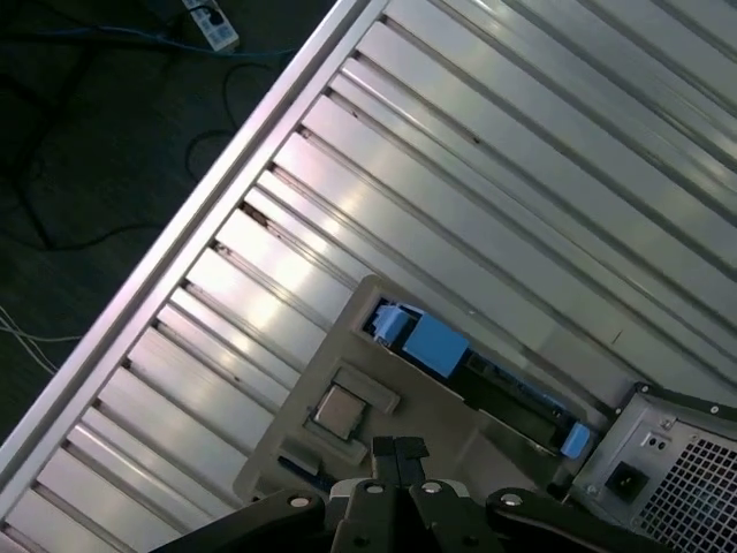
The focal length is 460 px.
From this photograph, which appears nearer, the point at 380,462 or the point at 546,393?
the point at 380,462

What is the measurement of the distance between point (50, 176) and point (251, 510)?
1.375 meters

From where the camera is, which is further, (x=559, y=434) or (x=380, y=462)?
(x=559, y=434)

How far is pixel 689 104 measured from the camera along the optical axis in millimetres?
394

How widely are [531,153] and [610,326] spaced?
0.528 feet

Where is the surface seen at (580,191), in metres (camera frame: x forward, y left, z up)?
(0.388, -0.183, 0.077)

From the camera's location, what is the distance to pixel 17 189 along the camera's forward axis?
1174 millimetres

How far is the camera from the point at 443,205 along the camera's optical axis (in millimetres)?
384

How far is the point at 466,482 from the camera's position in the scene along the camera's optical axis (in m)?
0.367

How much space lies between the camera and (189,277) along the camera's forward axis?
0.374 metres

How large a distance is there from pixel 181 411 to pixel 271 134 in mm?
240

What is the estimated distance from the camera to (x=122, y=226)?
1182 millimetres

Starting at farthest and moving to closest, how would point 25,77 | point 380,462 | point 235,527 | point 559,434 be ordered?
point 25,77 → point 559,434 → point 380,462 → point 235,527

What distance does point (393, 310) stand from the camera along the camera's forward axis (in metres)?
0.224

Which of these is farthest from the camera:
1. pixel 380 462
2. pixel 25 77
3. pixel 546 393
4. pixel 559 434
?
pixel 25 77

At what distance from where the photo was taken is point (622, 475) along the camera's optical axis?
34.4 cm

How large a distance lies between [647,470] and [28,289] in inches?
54.14

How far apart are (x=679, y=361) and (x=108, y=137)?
1.315m

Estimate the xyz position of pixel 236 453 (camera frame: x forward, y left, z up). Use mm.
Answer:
(370, 105, -139)

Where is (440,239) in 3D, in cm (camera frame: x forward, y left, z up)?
(38.2, -6.2, 3.6)

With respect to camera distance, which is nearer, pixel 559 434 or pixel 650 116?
pixel 559 434

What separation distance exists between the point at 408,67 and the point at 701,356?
0.351m

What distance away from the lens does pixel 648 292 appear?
385mm
